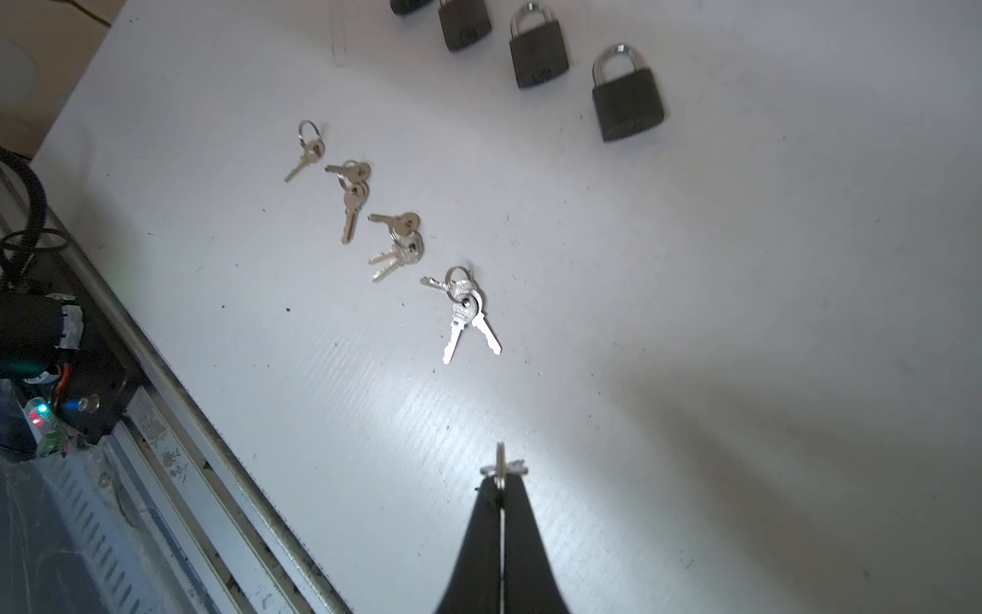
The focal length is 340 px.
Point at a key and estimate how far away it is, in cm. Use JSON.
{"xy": [356, 195], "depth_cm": 23.8}
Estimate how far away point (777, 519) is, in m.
0.145
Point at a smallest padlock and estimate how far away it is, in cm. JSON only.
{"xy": [465, 22], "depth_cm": 22.6}
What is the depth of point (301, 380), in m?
0.229
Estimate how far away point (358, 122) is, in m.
0.253
